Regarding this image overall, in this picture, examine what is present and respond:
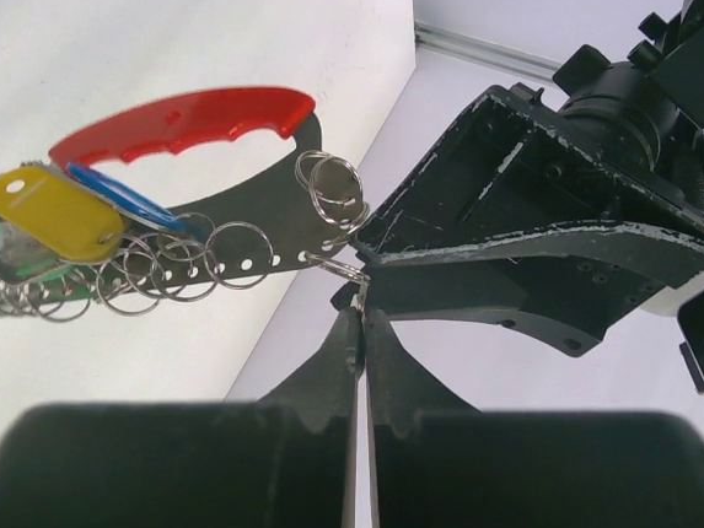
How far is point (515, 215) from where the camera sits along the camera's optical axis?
0.169 m

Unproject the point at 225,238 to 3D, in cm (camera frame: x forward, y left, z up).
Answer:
(16.0, 4.2, 0.8)

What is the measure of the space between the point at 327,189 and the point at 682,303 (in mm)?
167

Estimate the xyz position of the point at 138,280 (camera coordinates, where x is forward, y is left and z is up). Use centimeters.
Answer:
(16.6, 7.3, -0.6)

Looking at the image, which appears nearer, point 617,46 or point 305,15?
point 305,15

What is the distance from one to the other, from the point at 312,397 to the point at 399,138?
0.827 meters

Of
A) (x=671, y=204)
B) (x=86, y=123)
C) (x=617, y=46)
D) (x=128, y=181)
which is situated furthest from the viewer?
(x=617, y=46)

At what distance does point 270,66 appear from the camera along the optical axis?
0.512 meters

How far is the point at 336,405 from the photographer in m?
0.079

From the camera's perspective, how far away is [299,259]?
6.27 inches

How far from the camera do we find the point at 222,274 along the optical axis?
161 millimetres

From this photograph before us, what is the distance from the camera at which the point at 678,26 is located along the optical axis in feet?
0.655

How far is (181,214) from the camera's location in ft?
0.523

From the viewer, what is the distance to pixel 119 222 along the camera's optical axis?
157 millimetres

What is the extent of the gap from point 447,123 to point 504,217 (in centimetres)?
73.9

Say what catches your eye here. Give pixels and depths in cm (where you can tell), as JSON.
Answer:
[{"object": "red handle", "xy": [181, 119]}, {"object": "silvery metal plate", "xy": [236, 217], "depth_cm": 16.0}, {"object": "thin keyring", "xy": [337, 264]}]

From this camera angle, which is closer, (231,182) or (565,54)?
(231,182)

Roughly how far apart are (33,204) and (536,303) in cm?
19.0
